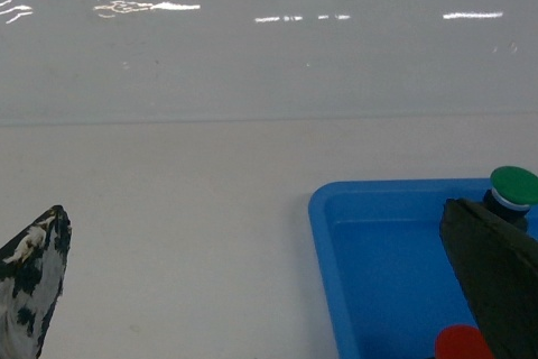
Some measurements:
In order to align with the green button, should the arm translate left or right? Right.
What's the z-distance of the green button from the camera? 13.8 inches.
